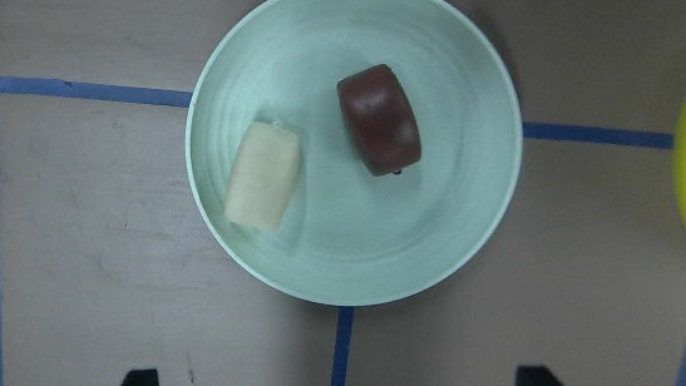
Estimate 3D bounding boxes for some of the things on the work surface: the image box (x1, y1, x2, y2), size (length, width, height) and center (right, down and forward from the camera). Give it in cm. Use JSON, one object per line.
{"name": "yellow object", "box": [224, 122, 301, 231], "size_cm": [5.8, 3.8, 4.0], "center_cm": [-4.7, -1.3, 34.8]}

